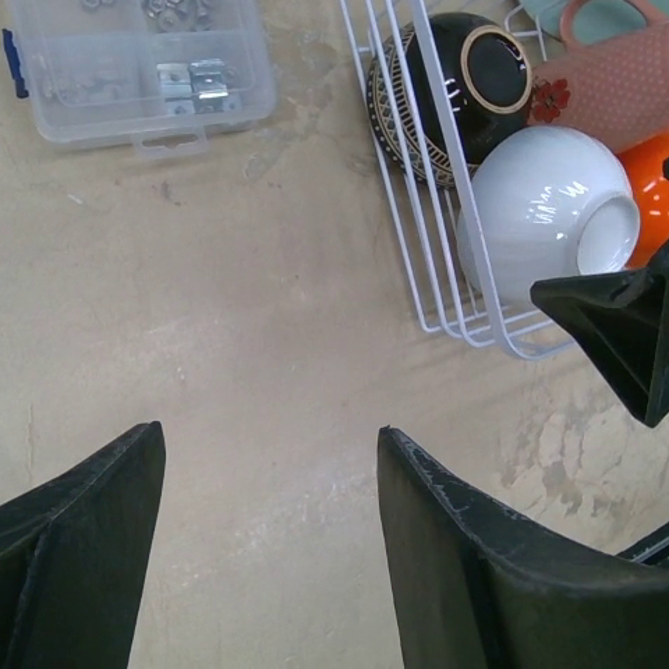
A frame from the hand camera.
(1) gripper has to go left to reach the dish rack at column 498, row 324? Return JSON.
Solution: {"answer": false}
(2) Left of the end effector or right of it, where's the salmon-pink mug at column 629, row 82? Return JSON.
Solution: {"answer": "right"}
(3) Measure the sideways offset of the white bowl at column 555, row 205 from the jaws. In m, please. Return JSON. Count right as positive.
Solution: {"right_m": 0.155}
